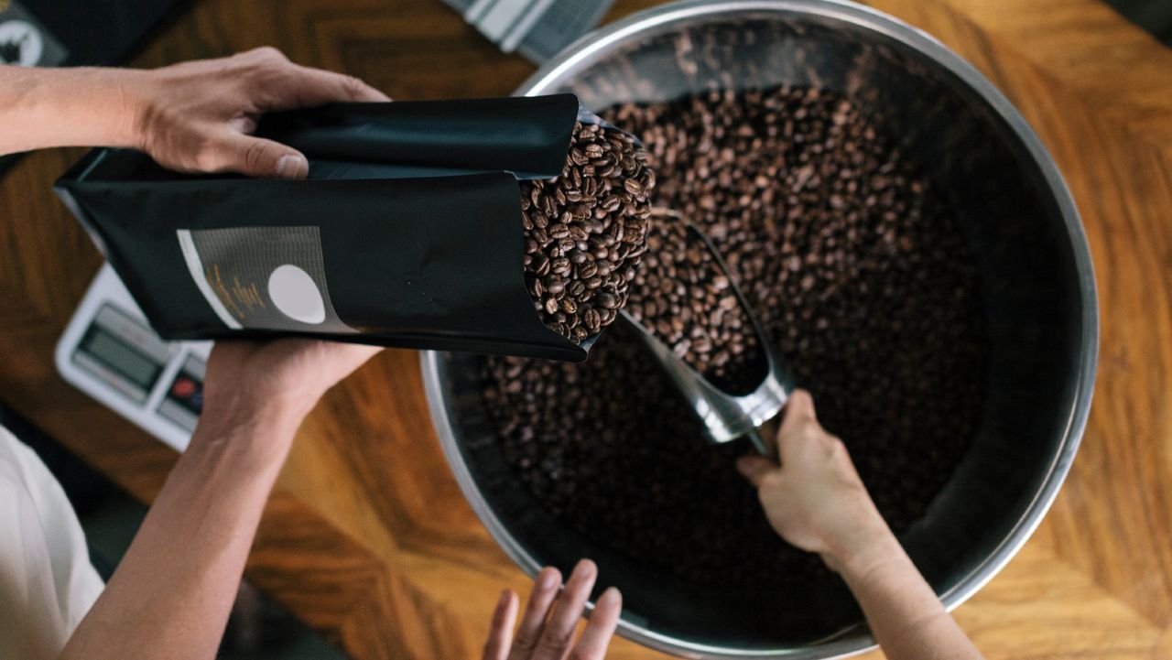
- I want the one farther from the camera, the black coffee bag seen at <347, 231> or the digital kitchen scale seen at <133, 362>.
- the digital kitchen scale
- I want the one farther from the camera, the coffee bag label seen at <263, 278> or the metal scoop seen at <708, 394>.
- the metal scoop
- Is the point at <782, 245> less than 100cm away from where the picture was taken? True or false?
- true
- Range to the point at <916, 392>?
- about 73.0cm
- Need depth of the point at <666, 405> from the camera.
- about 73.6cm
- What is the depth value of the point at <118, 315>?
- about 75.6cm
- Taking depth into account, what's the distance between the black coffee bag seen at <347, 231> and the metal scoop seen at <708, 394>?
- about 27.7cm
